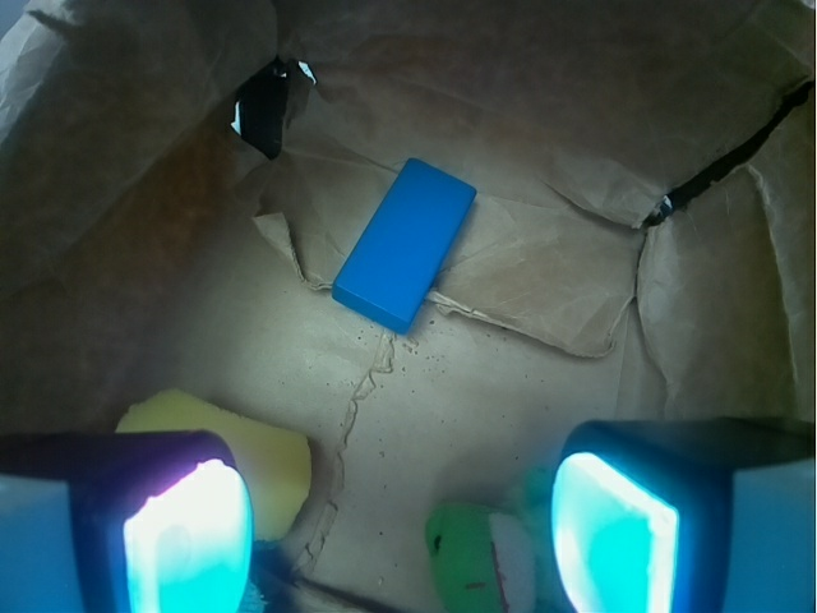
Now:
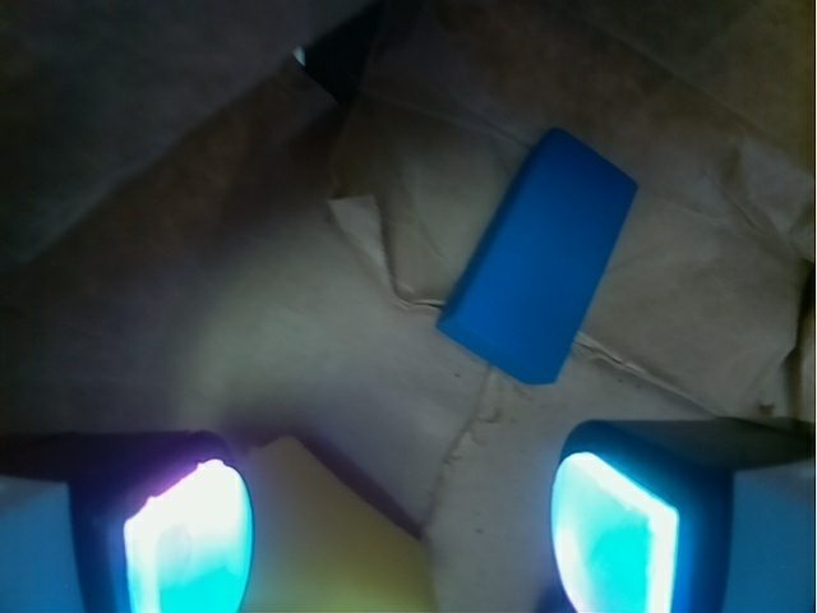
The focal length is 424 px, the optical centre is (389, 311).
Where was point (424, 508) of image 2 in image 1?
[338, 436]
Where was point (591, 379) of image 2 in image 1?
[463, 334]
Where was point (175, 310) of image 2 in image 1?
[157, 300]
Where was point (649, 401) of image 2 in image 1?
[510, 348]
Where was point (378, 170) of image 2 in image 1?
[296, 200]
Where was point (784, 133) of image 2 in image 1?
[577, 133]
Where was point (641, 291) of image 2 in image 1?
[495, 266]
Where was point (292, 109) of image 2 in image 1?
[236, 166]
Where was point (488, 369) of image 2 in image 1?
[382, 332]
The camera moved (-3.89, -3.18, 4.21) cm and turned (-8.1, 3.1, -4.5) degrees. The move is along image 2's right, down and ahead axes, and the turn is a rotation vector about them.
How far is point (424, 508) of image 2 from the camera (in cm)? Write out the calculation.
Match in image 1: (338, 436)
Lens distortion: small
Corrected for the turn = (338, 436) rotated by (8.1, -3.1, 4.5) degrees = (309, 369)
Shift in y = 369 - 508 = -139 px
Pixels from centre = 369 - 311 = 58 px
Depth = (focal length * move down - pixels from centre * move ahead) / shift = (424 * (-3.18) - 58 * 4.21) / (-139) = (-1348.32 - 244.18) / (-139) = -1592.5 / (-139) = 11.5 cm
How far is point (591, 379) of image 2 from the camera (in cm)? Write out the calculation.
Match in image 1: (463, 334)
Lens distortion: small
Corrected for the turn = (463, 334) rotated by (8.1, -3.1, 4.5) degrees = (440, 279)
Shift in x = 440 - 591 = -151 px
Pixels from centre = 440 - 389 = 51 px
Depth = (focal length * move right - pixels from centre * move ahead) / shift = (424 * (-3.89) - 51 * 4.21) / (-151) = (-1649.36 - 214.71) / (-151) = -1864.07 / (-151) = 12.3 cm
